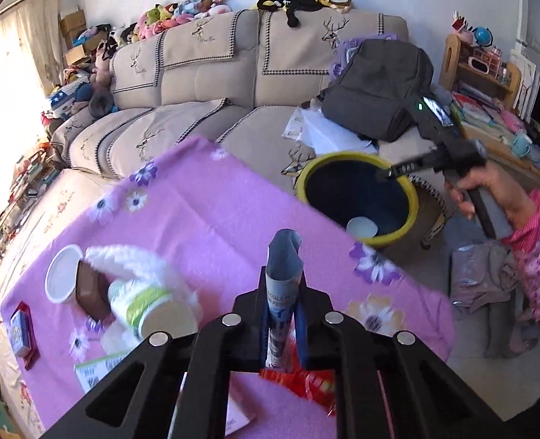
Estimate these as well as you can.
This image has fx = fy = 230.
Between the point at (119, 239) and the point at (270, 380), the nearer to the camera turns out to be the point at (270, 380).
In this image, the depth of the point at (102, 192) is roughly 49 inches.
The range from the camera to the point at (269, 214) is 13 inches.
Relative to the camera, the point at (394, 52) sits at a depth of 23 inches.
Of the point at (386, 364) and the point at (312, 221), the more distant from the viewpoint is the point at (312, 221).
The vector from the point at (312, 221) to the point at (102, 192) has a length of 58 inches.
